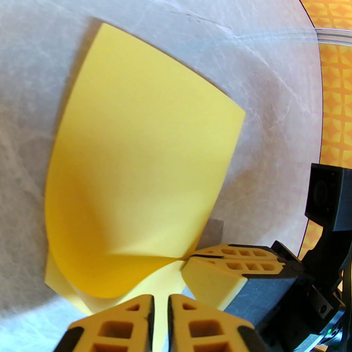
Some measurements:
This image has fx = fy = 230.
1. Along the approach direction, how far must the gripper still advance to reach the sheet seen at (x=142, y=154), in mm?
roughly 37 millimeters
